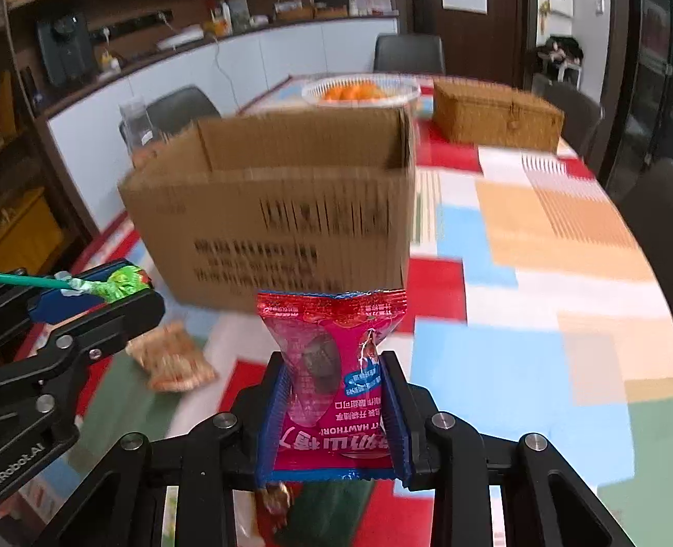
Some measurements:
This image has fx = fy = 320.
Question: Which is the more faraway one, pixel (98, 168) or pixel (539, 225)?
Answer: pixel (98, 168)

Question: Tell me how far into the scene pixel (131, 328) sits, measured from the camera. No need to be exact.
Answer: 10 centimetres

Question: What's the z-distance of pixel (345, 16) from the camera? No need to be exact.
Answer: 152 centimetres

